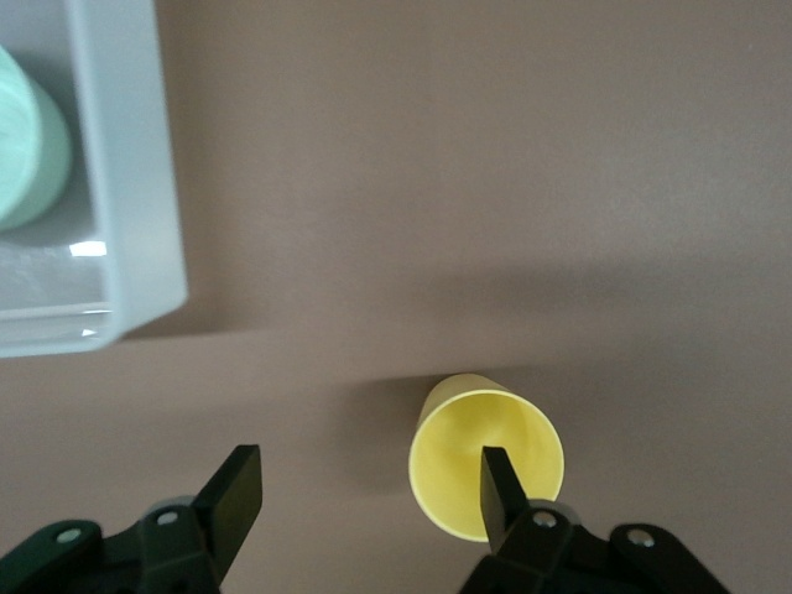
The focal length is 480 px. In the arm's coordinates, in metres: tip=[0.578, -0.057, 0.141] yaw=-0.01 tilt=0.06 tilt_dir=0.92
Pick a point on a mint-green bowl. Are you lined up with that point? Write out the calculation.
Mint-green bowl: at (34, 135)
Where the gripper would land: (376, 389)
Gap right in the image ≈ -0.184 m
Gap up in the image ≈ 0.152 m
Image right, in the arm's axes = (cos(yaw), sin(yaw)) = (cos(-0.01), sin(-0.01)) = (1.000, -0.010)
Image up, in the arm's axes = (-sin(yaw), cos(yaw)) = (0.010, 1.000)
Move = gap right · image right + gap up · image up = -0.184 · (1.000, -0.010) + 0.152 · (0.010, 1.000) = (-0.182, 0.154) m
Target = tip + move = (0.578, -0.057) + (-0.182, 0.154) = (0.396, 0.097) m
Length of the move = √((-0.182)² + 0.154²) = 0.238 m
Lined up (within 0.02 m)? 0.238 ≥ 0.02, so no
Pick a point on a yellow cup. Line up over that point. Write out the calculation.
Yellow cup: at (472, 413)
Where the gripper would land: (376, 389)
Gap right in the image ≈ 0.061 m
Gap up in the image ≈ -0.016 m
Image right, in the arm's axes = (cos(yaw), sin(yaw)) = (cos(-0.01), sin(-0.01)) = (1.000, -0.010)
Image up, in the arm's axes = (-sin(yaw), cos(yaw)) = (0.010, 1.000)
Move = gap right · image right + gap up · image up = 0.061 · (1.000, -0.010) + (-0.016) · (0.010, 1.000) = (0.061, -0.017) m
Target = tip + move = (0.578, -0.057) + (0.061, -0.017) = (0.639, -0.074) m
Length of the move = √(0.061² + (-0.017)²) = 0.063 m
Lined up before moving (within 0.02 m)? 0.063 ≥ 0.02, so no
